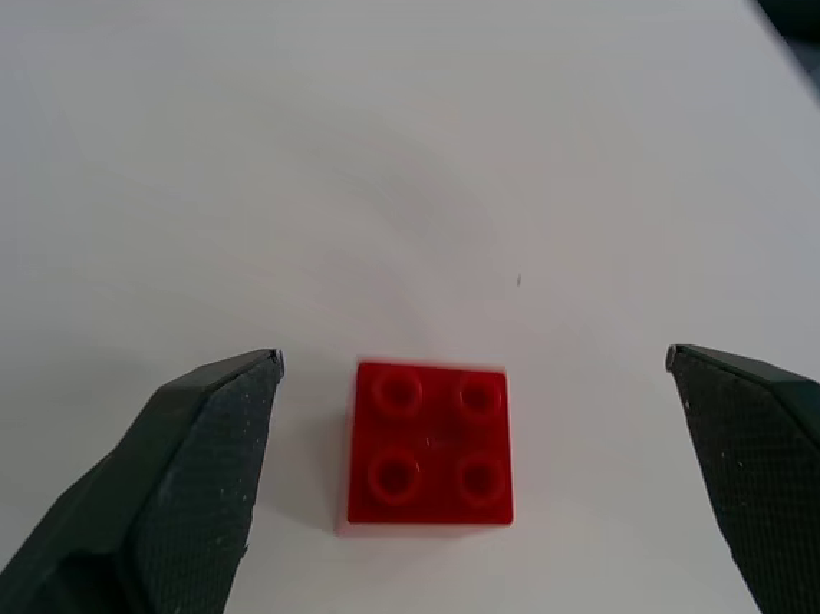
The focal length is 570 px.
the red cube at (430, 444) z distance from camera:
11 centimetres
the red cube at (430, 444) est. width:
3 centimetres
